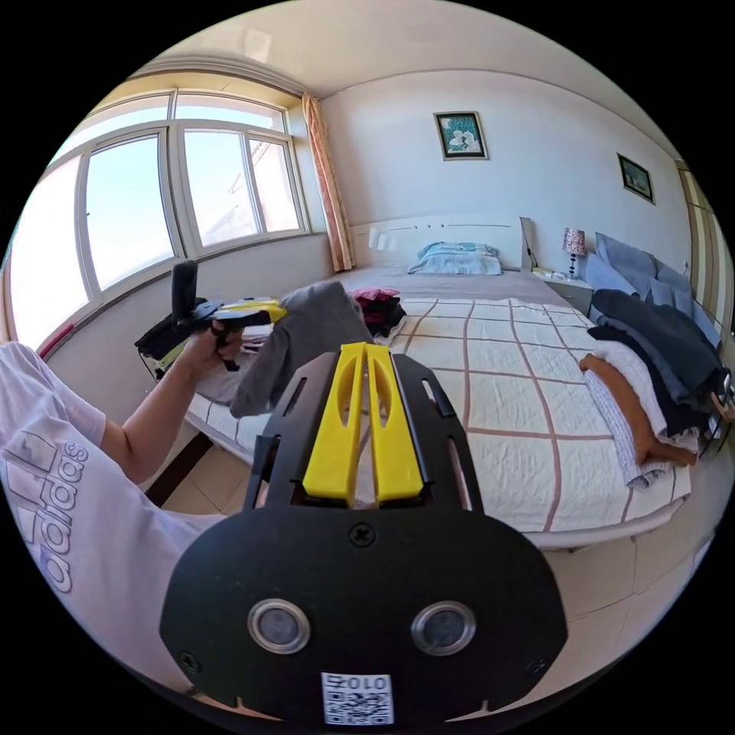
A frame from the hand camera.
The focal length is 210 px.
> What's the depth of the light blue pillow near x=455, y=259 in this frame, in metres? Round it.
1.94 metres
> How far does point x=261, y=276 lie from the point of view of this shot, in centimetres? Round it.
173 centimetres
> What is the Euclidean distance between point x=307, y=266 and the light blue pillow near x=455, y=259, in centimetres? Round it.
166 centimetres
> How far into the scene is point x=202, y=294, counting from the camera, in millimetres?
1263 millimetres
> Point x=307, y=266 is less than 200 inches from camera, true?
yes
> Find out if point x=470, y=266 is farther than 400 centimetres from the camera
no
